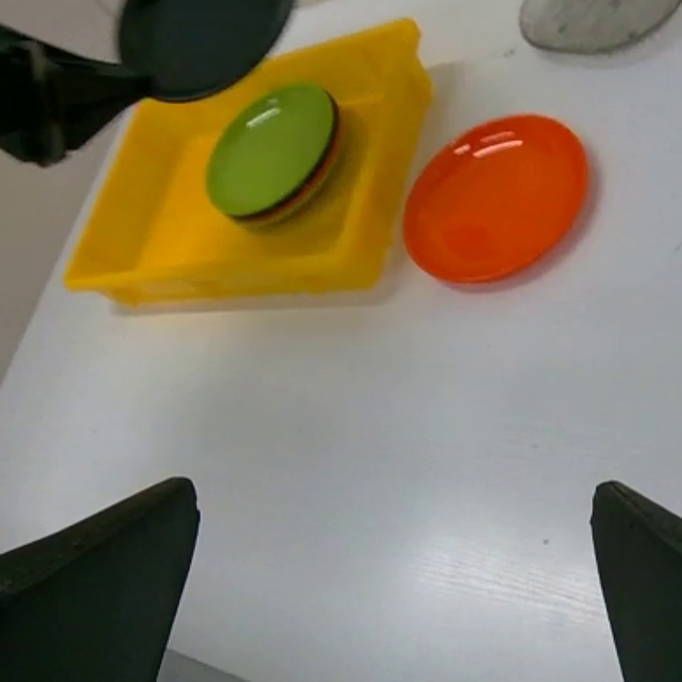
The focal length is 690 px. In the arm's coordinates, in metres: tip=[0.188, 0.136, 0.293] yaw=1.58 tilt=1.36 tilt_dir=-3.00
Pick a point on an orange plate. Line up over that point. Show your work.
Orange plate: at (498, 197)
Going straight down, the gripper lands at: (671, 643)
Error right in the image ≈ -0.078 m
Error up in the image ≈ 0.331 m
Image right, in the arm's axes = (cos(yaw), sin(yaw)) = (cos(1.58), sin(1.58)) = (-0.009, 1.000)
Image up, in the arm's axes = (-sin(yaw), cos(yaw)) = (-1.000, -0.009)
Move = error right · image right + error up · image up = -0.078 · (-0.009, 1.000) + 0.331 · (-1.000, -0.009) = (-0.330, -0.081) m
Target = tip + move = (0.188, 0.136) + (-0.330, -0.081) = (-0.142, 0.055) m
Distance to move = √((-0.330)² + (-0.081)²) = 0.340 m
Already lined up (within 0.02 m)? 0.340 ≥ 0.02, so no
